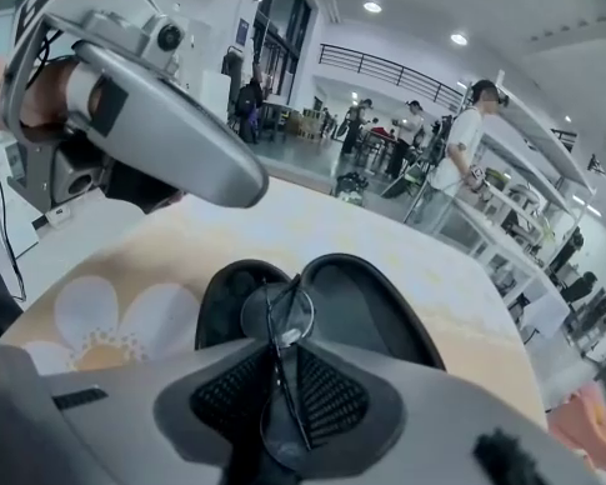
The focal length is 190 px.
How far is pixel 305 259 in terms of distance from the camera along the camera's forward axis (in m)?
0.220

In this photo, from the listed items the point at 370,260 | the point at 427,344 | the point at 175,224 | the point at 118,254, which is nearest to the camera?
the point at 427,344

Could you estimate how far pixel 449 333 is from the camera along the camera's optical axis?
0.178m

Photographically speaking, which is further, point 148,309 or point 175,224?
point 175,224

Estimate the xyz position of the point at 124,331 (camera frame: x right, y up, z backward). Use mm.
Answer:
(-129, -66, -95)

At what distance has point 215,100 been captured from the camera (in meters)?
1.983

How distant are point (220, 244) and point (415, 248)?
12.54 inches

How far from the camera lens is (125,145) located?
0.059 metres

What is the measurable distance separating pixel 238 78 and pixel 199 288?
3302mm

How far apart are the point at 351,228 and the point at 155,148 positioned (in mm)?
288

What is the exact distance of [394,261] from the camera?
10.40 inches

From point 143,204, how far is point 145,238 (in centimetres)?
8.4

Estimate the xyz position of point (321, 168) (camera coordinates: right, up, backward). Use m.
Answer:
(0.304, 1.167, -2.848)

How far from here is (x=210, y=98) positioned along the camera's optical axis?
74.52 inches

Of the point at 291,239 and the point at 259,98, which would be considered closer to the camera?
the point at 291,239

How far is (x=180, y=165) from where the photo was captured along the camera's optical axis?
0.069m

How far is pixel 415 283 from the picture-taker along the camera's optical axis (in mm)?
236
